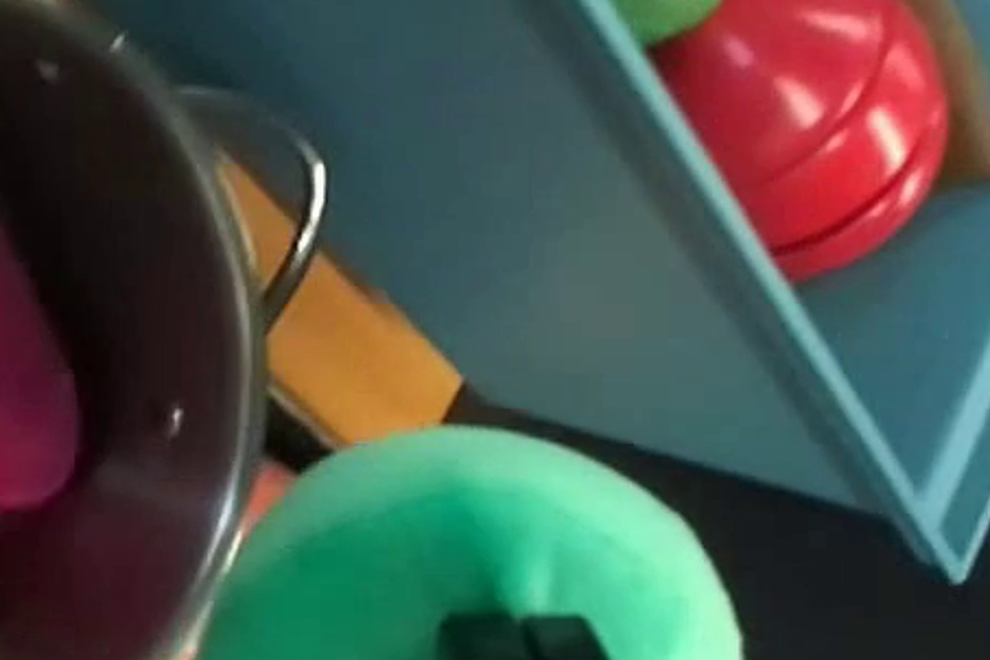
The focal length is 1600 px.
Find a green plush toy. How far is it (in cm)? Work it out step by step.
Position in the image: (444, 525)
Opposite edges: (216, 610), (720, 580)
Size in the image = √((720 - 216)² + (610 - 580)²) = 505 px
Real size ≈ 5.6 cm
Distance = focal length × real size / size in the image = 1600 × 5.6 / 505 = 17.7 cm
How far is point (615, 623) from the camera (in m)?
0.168
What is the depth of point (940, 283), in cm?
33.8
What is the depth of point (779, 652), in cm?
34.1
